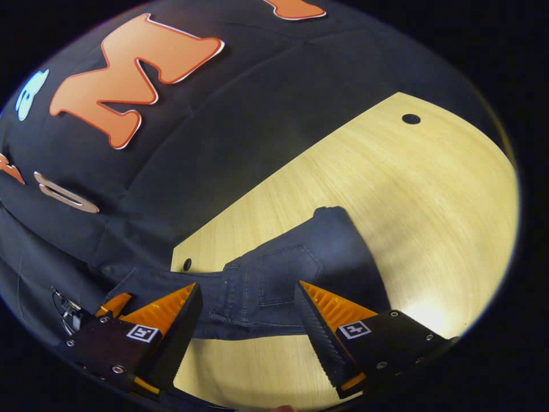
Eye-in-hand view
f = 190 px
The distance from the camera to pixel column 211, row 80 is 27.0 cm.
The distance between the lens and pixel column 290, row 106 is 37.4 cm.
Relative to pixel column 167, row 312, pixel column 120, row 131 is further back by 19.2 cm.
Measured in 3D, the distance from pixel column 290, row 106 to pixel column 120, row 131 is 40.5 cm.
Depth comparison of pixel column 282, row 80 and pixel column 285, row 115: the farther is pixel column 285, row 115.
The direct distance between pixel column 150, row 151 and pixel column 167, row 312 works out to 42.9 cm.
